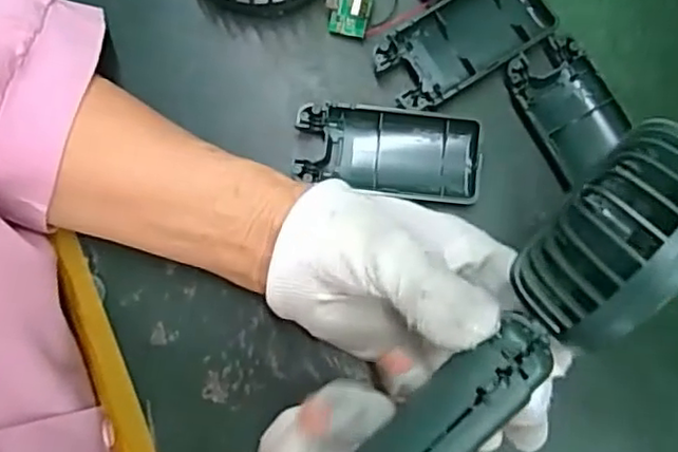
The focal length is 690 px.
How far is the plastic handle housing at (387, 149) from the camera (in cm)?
35.6
